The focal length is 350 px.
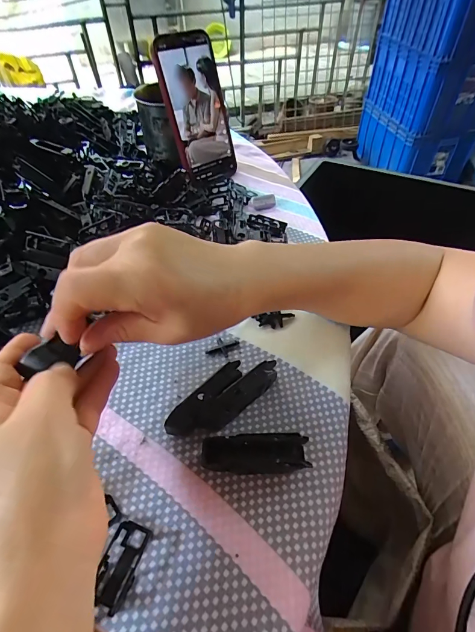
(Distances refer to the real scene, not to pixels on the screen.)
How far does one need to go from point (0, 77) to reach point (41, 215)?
7.283 ft

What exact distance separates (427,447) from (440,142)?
80.64 inches

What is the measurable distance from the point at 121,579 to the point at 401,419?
1.129 feet

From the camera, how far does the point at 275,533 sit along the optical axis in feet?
0.660

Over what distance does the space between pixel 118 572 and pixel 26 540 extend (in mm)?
95

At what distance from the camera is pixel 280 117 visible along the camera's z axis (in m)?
2.557

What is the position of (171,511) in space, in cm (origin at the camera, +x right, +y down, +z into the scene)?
(-3.9, 11.7, 21.1)

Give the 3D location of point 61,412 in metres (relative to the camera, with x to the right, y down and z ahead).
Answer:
(-0.077, 0.042, 0.154)

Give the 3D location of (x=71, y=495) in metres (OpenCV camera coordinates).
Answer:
(-0.065, 0.070, 0.138)

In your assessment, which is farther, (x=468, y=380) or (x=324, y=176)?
(x=324, y=176)

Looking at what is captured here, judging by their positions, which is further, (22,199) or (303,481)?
(22,199)

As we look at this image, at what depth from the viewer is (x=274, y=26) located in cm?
228.2

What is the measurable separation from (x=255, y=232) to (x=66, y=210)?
7.71 inches

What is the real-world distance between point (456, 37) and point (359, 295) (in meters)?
2.199

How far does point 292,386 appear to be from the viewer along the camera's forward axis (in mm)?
264

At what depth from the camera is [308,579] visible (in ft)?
0.619

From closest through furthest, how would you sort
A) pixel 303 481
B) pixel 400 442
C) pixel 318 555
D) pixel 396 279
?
1. pixel 318 555
2. pixel 303 481
3. pixel 396 279
4. pixel 400 442

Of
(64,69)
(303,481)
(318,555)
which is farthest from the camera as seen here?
(64,69)

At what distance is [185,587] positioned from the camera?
0.186m

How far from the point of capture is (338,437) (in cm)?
23.8

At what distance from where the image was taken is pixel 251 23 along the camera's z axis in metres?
2.261

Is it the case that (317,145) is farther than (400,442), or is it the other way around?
(317,145)

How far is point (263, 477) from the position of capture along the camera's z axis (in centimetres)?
22.1
